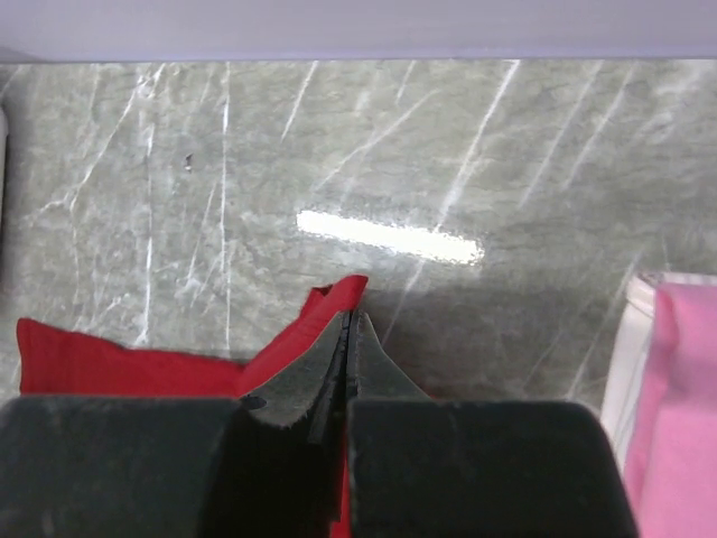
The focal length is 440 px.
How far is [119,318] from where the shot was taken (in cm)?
45.1

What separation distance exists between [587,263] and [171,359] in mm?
356

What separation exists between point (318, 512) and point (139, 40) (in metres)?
0.44

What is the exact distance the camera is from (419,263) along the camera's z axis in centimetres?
29.7

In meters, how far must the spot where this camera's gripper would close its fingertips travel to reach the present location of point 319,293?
0.18

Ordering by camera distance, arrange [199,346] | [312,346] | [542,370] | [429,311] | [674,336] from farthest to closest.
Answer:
[199,346] > [429,311] > [542,370] > [674,336] > [312,346]

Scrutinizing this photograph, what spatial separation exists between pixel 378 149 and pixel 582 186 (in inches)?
5.30

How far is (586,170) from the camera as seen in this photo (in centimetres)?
24.9

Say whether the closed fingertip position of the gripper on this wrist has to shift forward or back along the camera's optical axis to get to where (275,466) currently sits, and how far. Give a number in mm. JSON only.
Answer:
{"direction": "back", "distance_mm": 100}

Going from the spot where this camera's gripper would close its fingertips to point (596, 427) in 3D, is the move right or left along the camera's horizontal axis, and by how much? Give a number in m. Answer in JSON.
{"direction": "right", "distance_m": 0.022}

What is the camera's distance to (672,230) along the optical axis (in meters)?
0.23

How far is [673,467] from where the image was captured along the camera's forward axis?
161mm

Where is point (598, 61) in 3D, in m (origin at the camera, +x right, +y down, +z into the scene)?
(0.130, -0.115, 0.245)

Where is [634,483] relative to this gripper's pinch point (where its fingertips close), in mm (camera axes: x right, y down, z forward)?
(115, 71, 30)

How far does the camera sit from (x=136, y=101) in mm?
433

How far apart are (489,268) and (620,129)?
105 millimetres

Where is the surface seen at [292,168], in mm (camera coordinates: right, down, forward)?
(-58, -77, 344)

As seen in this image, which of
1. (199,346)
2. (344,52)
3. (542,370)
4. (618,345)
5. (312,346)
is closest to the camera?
(312,346)

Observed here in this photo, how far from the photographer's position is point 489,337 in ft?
0.91

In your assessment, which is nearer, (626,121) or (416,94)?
(626,121)

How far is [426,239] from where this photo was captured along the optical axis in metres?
0.29

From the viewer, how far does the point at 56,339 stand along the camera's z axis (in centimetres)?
50.3

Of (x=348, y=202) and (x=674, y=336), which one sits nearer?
(x=674, y=336)

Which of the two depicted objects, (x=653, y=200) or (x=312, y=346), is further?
(x=653, y=200)

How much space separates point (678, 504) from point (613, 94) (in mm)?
201

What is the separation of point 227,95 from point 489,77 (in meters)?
0.22

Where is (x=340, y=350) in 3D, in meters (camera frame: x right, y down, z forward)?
(-0.007, 0.020, 0.107)
